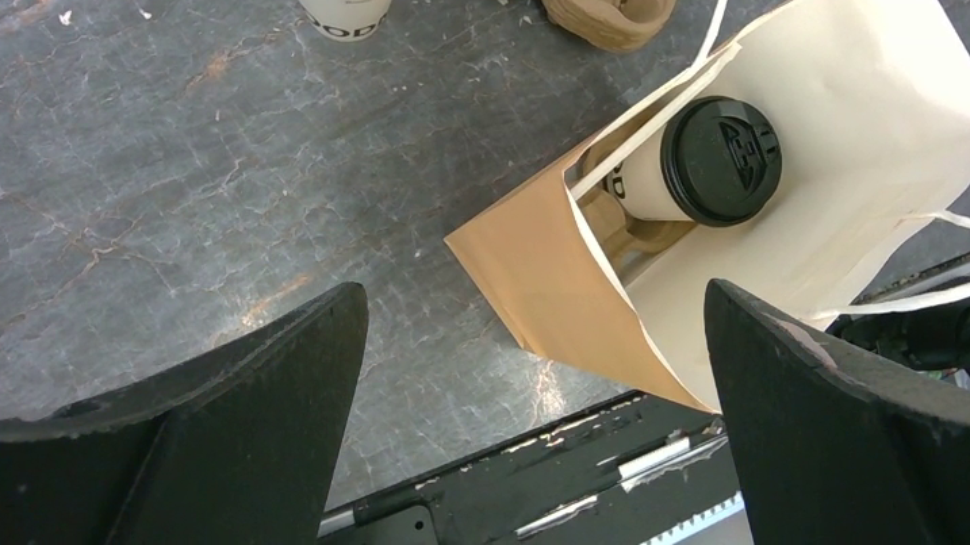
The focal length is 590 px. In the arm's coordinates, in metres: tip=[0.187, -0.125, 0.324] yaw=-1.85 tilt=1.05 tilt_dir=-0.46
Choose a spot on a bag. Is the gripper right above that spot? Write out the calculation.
Bag: pixel (848, 64)
Where the gripper would land: (412, 304)
Error right in the image ≈ 0.213 m
Error up in the image ≈ 0.131 m
Image right, in the arm's axes = (cos(yaw), sin(yaw)) = (cos(-1.85), sin(-1.85)) = (-0.276, -0.961)
Image up, in the arm's axes = (-sin(yaw), cos(yaw)) = (0.961, -0.276)
Move = error right · image right + error up · image up = 0.213 · (-0.276, -0.961) + 0.131 · (0.961, -0.276) = (0.067, -0.241) m
Goal = tip + move = (0.187, -0.125) + (0.067, -0.241) = (0.254, -0.366) m
Distance to move = √(0.067² + (-0.241)²) = 0.250 m
Lined up (within 0.02 m)? 0.250 ≥ 0.02, so no
